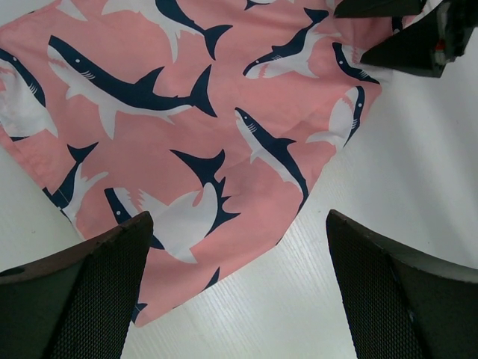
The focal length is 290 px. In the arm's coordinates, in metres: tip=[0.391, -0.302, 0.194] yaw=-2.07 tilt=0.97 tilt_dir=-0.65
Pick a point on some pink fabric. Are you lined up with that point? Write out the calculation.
Pink fabric: at (226, 209)
Where the gripper would land if lowered vertically: (208, 209)
Offset right in the image ≈ 0.016 m
Offset up in the image ≈ 0.001 m
Image right, in the arm's axes = (cos(yaw), sin(yaw)) = (cos(-2.07), sin(-2.07)) = (-0.479, -0.878)
Image up, in the arm's axes = (-sin(yaw), cos(yaw)) = (0.878, -0.479)
Move = offset right × image right + offset up × image up = 0.016 × (-0.479, -0.878) + 0.001 × (0.878, -0.479) = (-0.007, -0.015) m
Goal = tip + move = (0.391, -0.302) + (-0.007, -0.015) = (0.384, -0.317) m
Length of the move = √((-0.007)² + (-0.015)²) = 0.017 m
Lined up (within 0.02 m)? 0.017 < 0.02, so yes
